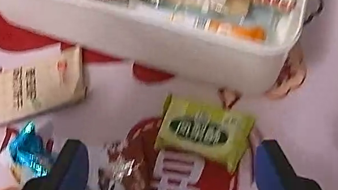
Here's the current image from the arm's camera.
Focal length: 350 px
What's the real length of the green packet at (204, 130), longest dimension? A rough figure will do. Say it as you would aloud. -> seven centimetres
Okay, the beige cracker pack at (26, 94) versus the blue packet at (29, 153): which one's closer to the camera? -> the blue packet
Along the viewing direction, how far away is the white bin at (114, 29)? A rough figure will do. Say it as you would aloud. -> twenty-seven centimetres
